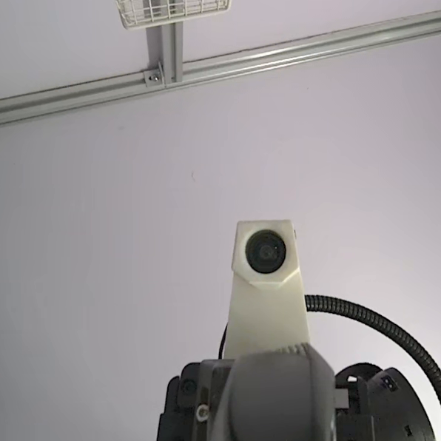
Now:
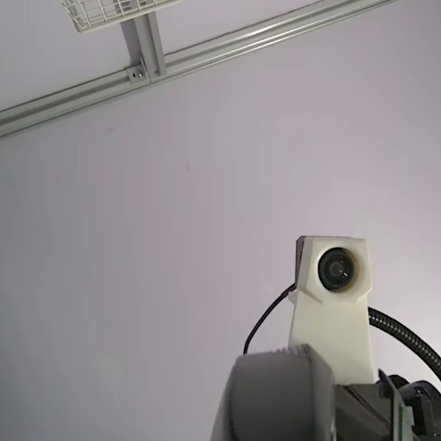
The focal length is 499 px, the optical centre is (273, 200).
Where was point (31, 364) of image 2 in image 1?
[14, 353]
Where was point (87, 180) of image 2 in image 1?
[92, 176]
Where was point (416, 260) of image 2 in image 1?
[407, 293]
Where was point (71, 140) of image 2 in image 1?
[80, 133]
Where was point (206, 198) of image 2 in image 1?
[207, 207]
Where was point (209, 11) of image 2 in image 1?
[232, 26]
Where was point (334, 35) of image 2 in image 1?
[348, 65]
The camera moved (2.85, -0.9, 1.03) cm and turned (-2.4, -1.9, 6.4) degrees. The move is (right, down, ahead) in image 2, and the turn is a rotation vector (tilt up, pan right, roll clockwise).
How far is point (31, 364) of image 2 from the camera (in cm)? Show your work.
In image 1: (14, 353)
Lens distortion: small, but non-square pixels can throw off triangulation
Depth: about 74.5 cm
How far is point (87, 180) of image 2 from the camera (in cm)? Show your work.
In image 1: (92, 176)
Lens distortion: small
Corrected for the turn = (92, 176) rotated by (2.4, 1.9, -6.4) degrees = (107, 175)
Parallax in x = 107 - 87 = 20 px
Pixels from centre = 107 - 273 = -166 px
Depth = (focal length * move right - pixels from centre * move ahead) / parallax = (499 * 2.85 - (-166) * 1.03) / 20 = (1422.15 - (-170.98)) / 20 = 1593.13 / 20 = 79.7 cm
